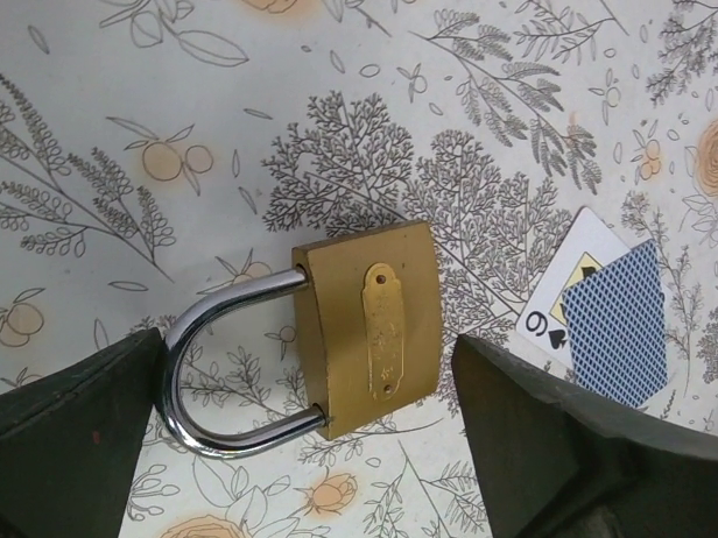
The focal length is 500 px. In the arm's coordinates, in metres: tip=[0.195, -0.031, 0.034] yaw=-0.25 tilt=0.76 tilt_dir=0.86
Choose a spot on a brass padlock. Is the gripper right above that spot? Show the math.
Brass padlock: at (359, 280)
Where the gripper would land: (285, 326)
Offset right in the picture: about 0.019 m
Offset up in the picture: about 0.017 m
Picture right, in the arm's axes = (cos(yaw), sin(yaw)) = (cos(-0.25), sin(-0.25)) = (0.969, -0.247)
Picture up, in the arm's axes = (-sin(yaw), cos(yaw)) = (0.247, 0.969)
Move = offset right * picture right + offset up * picture up = 0.019 * (0.969, -0.247) + 0.017 * (0.247, 0.969) = (0.023, 0.012) m
Target = tip + move = (0.195, -0.031) + (0.023, 0.012) = (0.218, -0.019) m
Distance to move = sqrt(0.023^2 + 0.012^2) = 0.026 m
Lined up (within 0.02 m)? 0.026 >= 0.02, so no
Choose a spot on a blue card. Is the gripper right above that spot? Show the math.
Blue card: at (613, 303)
Where the gripper would land: (285, 326)
Offset right in the picture: about 0.166 m
Offset up in the picture: about -0.008 m (measured in the arm's xy plane; from this camera angle, the point appears above the landing spot)
Picture right, in the arm's axes = (cos(yaw), sin(yaw)) = (cos(-0.25), sin(-0.25)) = (0.969, -0.247)
Picture up, in the arm's axes = (-sin(yaw), cos(yaw)) = (0.247, 0.969)
Move = offset right * picture right + offset up * picture up = 0.166 * (0.969, -0.247) + (-0.008) * (0.247, 0.969) = (0.159, -0.049) m
Target = tip + move = (0.195, -0.031) + (0.159, -0.049) = (0.354, -0.080) m
Distance to move = sqrt(0.159^2 + (-0.049)^2) = 0.166 m
Lined up (within 0.02 m)? 0.166 >= 0.02, so no
